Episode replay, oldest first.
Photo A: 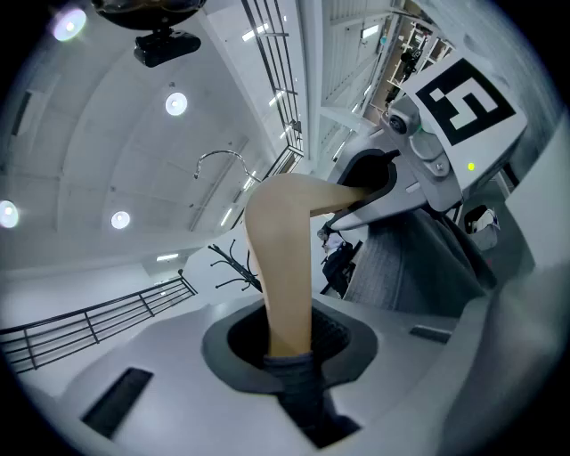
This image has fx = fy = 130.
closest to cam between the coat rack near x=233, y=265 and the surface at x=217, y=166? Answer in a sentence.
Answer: The coat rack near x=233, y=265 and the surface at x=217, y=166 differ in depth, and the closer of them is the coat rack near x=233, y=265.
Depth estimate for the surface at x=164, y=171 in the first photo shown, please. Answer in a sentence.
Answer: The surface at x=164, y=171 in the first photo shown sits 3.38 meters from the camera.
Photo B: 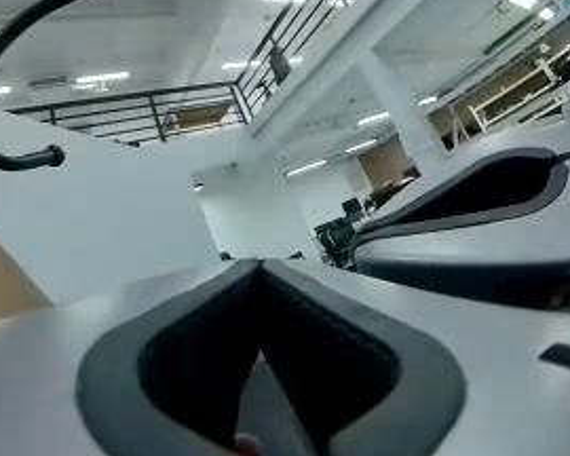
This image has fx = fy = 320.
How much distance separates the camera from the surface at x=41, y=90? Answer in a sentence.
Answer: The picture puts the surface at x=41, y=90 at a depth of 5.11 meters.
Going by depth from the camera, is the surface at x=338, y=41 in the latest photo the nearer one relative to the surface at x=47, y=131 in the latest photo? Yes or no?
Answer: no
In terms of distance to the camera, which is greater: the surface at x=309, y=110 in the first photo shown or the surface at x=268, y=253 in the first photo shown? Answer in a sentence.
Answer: For the surface at x=309, y=110 in the first photo shown versus the surface at x=268, y=253 in the first photo shown, the deeper object is the surface at x=309, y=110 in the first photo shown.
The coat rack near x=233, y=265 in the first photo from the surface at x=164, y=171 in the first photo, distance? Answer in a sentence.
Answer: Taking depth into account, the coat rack near x=233, y=265 in the first photo and the surface at x=164, y=171 in the first photo are 4.90 meters apart.
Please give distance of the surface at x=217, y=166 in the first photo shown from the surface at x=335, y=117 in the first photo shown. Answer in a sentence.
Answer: Measured in 3D, the distance from the surface at x=217, y=166 in the first photo shown to the surface at x=335, y=117 in the first photo shown is 5.08 meters.
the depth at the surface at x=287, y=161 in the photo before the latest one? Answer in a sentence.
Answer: The camera's distance to the surface at x=287, y=161 in the photo before the latest one comes out to 5.07 meters.
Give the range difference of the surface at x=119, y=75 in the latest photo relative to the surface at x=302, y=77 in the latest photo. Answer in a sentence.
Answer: From the viewpoint, the surface at x=119, y=75 in the latest photo is farther than the surface at x=302, y=77 in the latest photo by approximately 2.51 meters.
